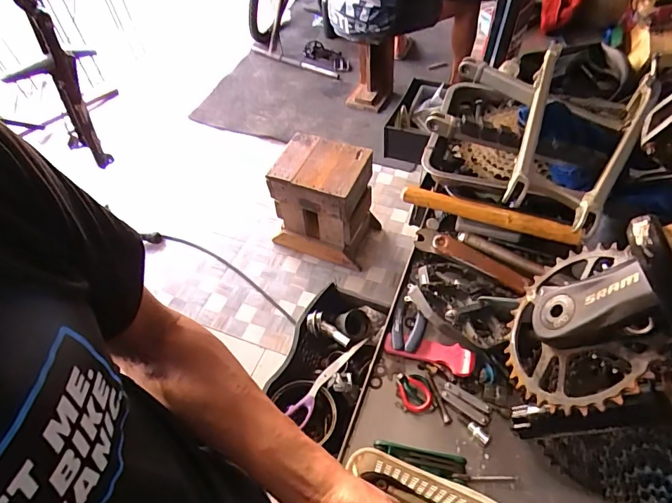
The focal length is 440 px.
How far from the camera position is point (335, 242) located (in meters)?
1.70

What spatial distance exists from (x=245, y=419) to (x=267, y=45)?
2.58 meters

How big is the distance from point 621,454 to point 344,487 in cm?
33.5

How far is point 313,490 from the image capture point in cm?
38.7

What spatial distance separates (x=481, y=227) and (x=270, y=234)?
1.25 m

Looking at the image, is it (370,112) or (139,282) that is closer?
(139,282)

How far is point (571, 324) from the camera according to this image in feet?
1.04

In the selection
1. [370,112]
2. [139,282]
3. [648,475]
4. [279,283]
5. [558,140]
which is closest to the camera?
[139,282]

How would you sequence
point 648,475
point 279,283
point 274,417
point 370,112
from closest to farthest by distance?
point 274,417 < point 648,475 < point 279,283 < point 370,112

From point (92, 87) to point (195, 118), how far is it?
72.4 centimetres

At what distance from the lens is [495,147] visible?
67.3cm

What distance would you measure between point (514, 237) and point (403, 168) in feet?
4.58

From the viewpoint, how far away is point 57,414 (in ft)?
0.73

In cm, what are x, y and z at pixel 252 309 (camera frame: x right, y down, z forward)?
(-31.0, 21.4, 161.3)

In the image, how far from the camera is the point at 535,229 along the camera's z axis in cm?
64.1

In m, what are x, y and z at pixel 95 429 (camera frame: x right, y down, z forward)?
(-0.134, 0.100, 0.244)

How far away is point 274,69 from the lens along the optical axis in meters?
2.49

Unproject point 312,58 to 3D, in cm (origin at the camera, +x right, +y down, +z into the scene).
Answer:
(-13.9, -114.2, 258.2)

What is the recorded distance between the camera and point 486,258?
2.139ft

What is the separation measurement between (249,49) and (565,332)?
274.5 cm

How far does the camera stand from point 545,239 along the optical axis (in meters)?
0.65

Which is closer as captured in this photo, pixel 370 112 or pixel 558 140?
pixel 558 140

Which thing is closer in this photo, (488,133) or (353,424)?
(353,424)
